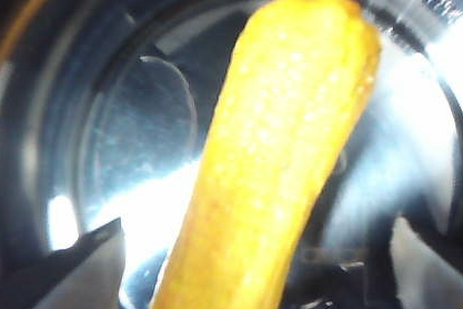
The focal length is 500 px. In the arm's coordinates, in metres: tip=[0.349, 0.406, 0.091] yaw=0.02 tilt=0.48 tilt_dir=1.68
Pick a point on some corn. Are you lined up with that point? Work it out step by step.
Corn: at (300, 78)
Spot straight below the gripper: (260, 228)
Offset right in the image ≈ 0.010 m
Offset up in the image ≈ 0.038 m
Image right, in the arm's axes = (cos(yaw), sin(yaw)) = (cos(0.02), sin(0.02)) = (1.000, 0.020)
Image up, in the arm's axes = (-sin(yaw), cos(yaw)) = (-0.020, 1.000)
Move = offset right × image right + offset up × image up = 0.010 × (1.000, 0.020) + 0.038 × (-0.020, 1.000) = (0.009, 0.038) m
Target = tip + move = (0.349, 0.406) + (0.009, 0.038) = (0.358, 0.444) m
Length of the move = √(0.009² + 0.038²) = 0.039 m
Lined up (within 0.02 m)? 0.039 ≥ 0.02, so no
